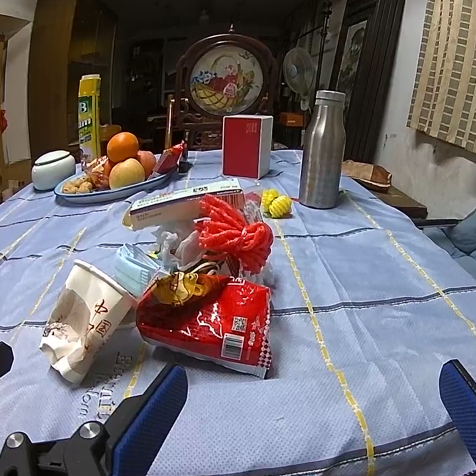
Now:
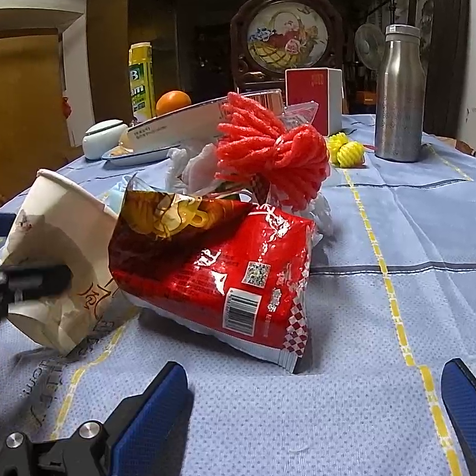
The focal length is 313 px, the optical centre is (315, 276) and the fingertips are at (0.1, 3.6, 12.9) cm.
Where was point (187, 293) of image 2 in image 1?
[197, 337]
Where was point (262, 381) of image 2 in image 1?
[249, 385]
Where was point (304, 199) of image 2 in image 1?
[259, 267]
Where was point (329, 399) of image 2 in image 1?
[289, 391]
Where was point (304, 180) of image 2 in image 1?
[259, 256]
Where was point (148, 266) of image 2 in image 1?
[164, 321]
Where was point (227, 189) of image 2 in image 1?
[206, 260]
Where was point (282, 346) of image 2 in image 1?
[257, 364]
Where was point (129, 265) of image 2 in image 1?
[151, 321]
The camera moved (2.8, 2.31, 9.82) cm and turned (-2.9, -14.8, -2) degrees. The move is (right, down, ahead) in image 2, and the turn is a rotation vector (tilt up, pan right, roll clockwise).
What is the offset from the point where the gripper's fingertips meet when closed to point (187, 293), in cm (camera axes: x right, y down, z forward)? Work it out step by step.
Same point in image 1: (197, 337)
Lens distortion: small
Without the rotation = (197, 337) rotated by (2.9, 14.8, 2) degrees = (282, 315)
Disparity in x = 282 - 187 = 95 px
Pixels from centre = 282 - 315 = -33 px
Depth = (focal length * move right - pixels from centre * move ahead) / disparity = (313 * 2.8 - (-33) * 9.82) / 95 = (876.4 - (-324.06)) / 95 = 1200.46 / 95 = 12.6 cm
Right of the camera: about -5.5 cm
Down from the camera: about 0.7 cm
From the fingertips = (right, down, depth) - fingertips = (-5.5, 0.7, 12.6) - (0.1, 3.6, 12.9) = (-5.6, -2.9, -0.3) cm
Would the fingertips close on that exact spot? no
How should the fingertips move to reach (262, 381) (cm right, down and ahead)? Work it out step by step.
Same point in image 1: (249, 385)
Lens distortion: too large to triangulate
Depth by eye: about 12.4 cm
Right of the camera: about -2.2 cm
Down from the camera: about 4.4 cm
From the fingertips = (right, down, depth) - fingertips = (-2.2, 4.4, 12.4) - (0.1, 3.6, 12.9) = (-2.3, 0.8, -0.5) cm
Would the fingertips close on that exact spot? maybe
